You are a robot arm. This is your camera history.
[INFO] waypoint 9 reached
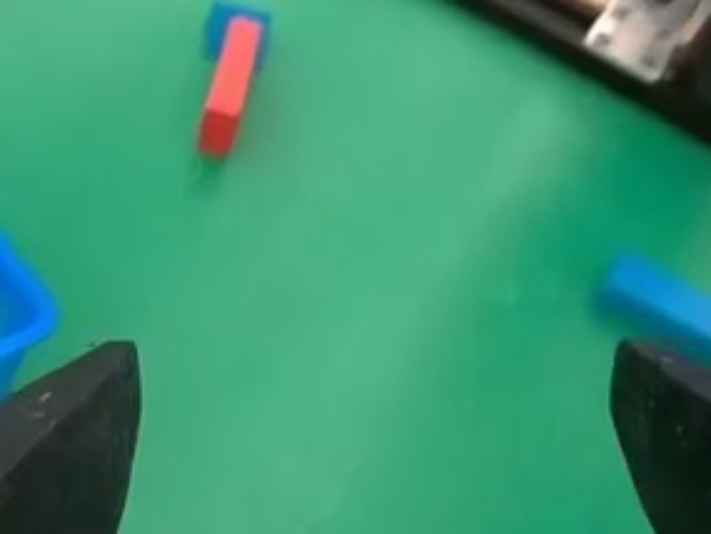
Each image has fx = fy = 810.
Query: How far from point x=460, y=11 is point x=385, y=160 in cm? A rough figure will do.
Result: 18
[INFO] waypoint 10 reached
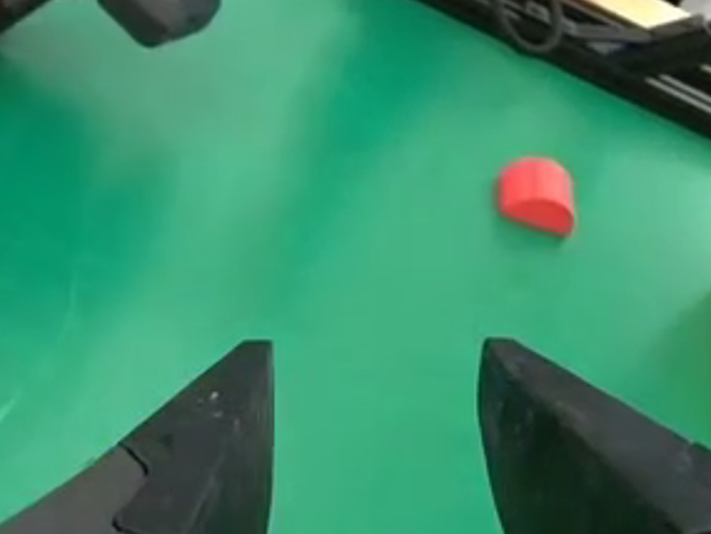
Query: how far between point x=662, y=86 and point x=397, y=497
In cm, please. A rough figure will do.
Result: 36
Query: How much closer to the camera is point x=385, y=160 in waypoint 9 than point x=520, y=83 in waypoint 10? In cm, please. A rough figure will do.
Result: 11
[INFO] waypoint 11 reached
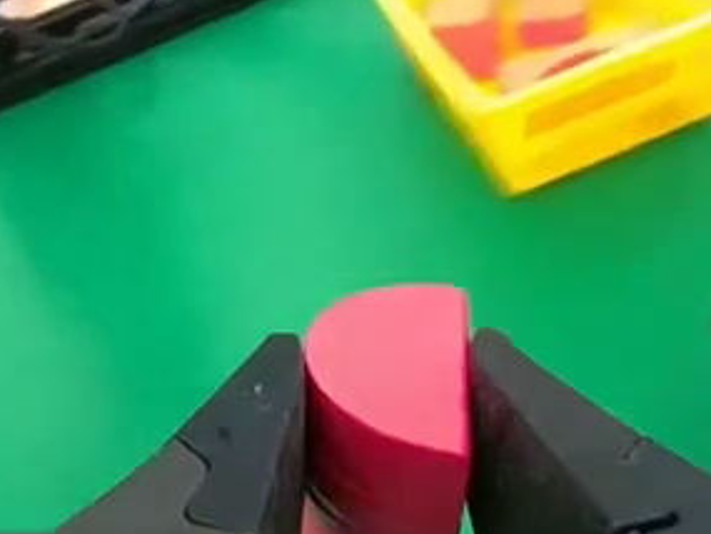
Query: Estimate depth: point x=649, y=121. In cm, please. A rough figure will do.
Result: 31
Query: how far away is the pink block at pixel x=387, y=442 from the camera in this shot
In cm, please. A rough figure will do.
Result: 9
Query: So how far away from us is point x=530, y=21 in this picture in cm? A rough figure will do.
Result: 37
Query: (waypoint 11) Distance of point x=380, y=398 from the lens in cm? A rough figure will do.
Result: 9
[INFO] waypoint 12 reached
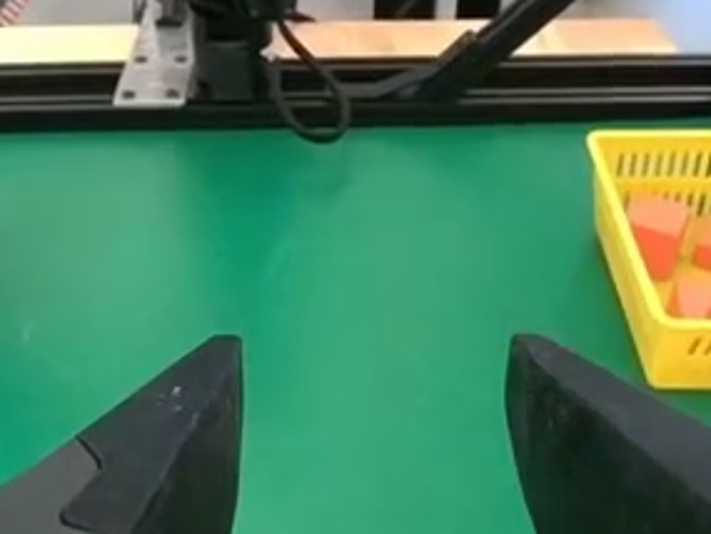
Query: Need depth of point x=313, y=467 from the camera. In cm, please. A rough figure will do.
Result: 35
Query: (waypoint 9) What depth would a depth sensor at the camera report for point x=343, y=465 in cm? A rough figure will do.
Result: 26
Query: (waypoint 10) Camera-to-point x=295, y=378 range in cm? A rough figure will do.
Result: 31
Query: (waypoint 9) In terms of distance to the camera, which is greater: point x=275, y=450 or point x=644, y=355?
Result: point x=275, y=450
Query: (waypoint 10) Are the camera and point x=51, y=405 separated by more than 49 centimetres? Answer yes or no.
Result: No
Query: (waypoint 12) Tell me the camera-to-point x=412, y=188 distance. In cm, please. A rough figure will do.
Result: 51
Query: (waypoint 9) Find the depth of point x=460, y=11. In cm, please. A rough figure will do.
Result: 51
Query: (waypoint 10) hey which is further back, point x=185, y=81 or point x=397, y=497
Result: point x=185, y=81
